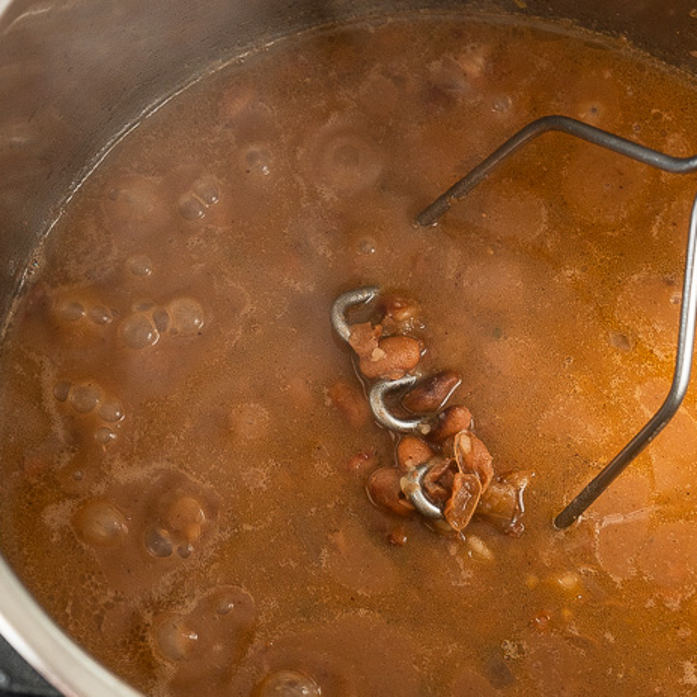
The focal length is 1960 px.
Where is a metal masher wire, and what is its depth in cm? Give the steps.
Pixel: (693, 259)
Opposite edges: (575, 521), (636, 145)
Apparent size = sqrt((636 - 575)**2 + (521 - 145)**2) = 381 px
Real size ~ 8.5 cm
Distance from the camera = focal length * real size / apparent size = 1960 * 8.5 / 381 = 43.7 cm
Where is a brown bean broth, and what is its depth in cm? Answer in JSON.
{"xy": [554, 378], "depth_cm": 47.1}
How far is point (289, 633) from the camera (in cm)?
44.4
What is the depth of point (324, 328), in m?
0.48
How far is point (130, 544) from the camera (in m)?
0.45
